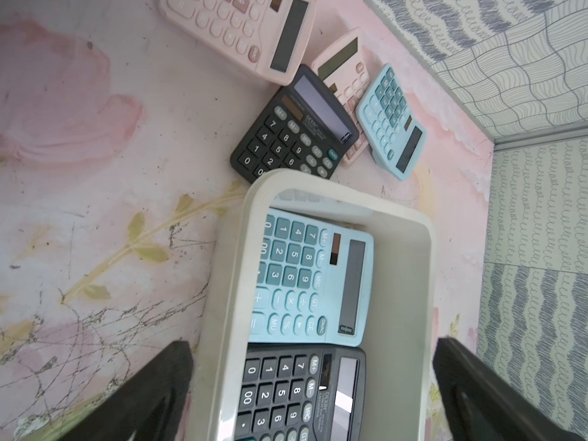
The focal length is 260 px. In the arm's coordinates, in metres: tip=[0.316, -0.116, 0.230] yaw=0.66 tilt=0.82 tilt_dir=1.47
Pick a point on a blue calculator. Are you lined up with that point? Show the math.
Blue calculator: pixel (308, 278)
Spot straight below the gripper: (242, 310)
Gap right in the image ~ 0.102 m
Gap up in the image ~ -0.003 m
Image right, in the arm's axes = (cos(yaw), sin(yaw)) = (cos(0.66), sin(0.66)) = (0.790, 0.613)
Image up, in the arm's axes = (-sin(yaw), cos(yaw)) = (-0.613, 0.790)
Move = gap right * image right + gap up * image up = 0.102 * (0.790, 0.613) + (-0.003) * (-0.613, 0.790) = (0.082, 0.060) m
Target = tip + move = (0.316, -0.116) + (0.082, 0.060) = (0.398, -0.056) m
Distance to move = sqrt(0.082**2 + 0.060**2) = 0.102 m
Lined up (within 0.02 m)? 0.102 >= 0.02, so no
